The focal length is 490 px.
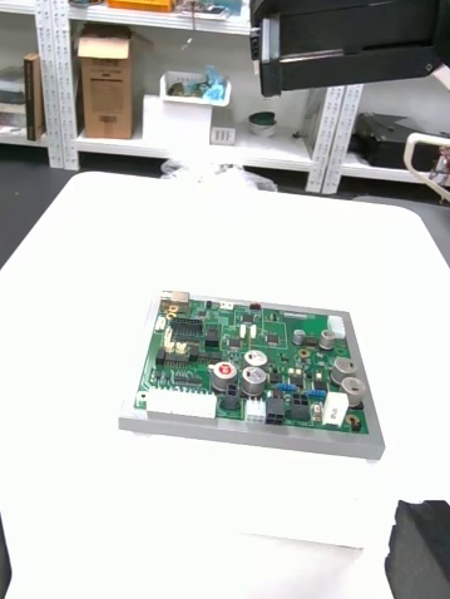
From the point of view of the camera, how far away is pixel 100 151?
2422mm

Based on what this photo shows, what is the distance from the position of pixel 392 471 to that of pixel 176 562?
245mm

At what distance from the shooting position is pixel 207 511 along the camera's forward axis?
46.6cm

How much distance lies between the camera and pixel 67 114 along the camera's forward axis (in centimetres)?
234.9

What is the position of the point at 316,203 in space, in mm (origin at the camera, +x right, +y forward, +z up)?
(193, 1043, 203)

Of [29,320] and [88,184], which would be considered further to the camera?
[88,184]

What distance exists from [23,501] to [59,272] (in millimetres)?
382

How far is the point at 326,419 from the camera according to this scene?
14.49 inches

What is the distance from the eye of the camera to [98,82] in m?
2.28

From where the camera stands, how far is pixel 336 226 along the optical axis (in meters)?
0.97

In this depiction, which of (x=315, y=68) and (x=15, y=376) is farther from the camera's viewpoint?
(x=15, y=376)

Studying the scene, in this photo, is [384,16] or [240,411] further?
[240,411]

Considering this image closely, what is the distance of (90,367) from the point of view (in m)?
0.60

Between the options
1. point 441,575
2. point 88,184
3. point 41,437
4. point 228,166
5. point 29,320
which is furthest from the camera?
point 228,166

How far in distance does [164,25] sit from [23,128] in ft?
3.06

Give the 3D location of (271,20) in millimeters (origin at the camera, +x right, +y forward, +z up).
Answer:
(27, 282, 161)

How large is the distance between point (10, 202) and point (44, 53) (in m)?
0.70

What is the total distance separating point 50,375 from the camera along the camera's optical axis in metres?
0.58

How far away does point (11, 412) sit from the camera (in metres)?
0.53

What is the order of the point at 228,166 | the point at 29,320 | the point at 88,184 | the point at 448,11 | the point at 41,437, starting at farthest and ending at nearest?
the point at 228,166, the point at 88,184, the point at 29,320, the point at 41,437, the point at 448,11

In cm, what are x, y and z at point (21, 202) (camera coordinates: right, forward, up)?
(-90.4, 215.7, 43.4)

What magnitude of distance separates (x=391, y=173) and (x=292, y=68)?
7.964 feet

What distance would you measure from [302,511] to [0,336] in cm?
42.2
